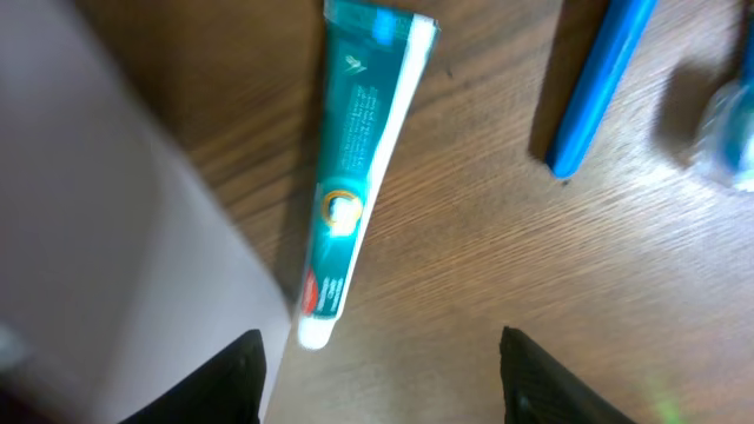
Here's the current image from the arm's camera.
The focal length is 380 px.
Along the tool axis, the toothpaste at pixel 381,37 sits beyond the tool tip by sixty-one millimetres.
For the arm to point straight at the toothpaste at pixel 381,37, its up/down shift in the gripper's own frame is seventy-one millimetres up.
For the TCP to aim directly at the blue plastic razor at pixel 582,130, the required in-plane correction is seventy-five millimetres to the right and forty-one millimetres up.
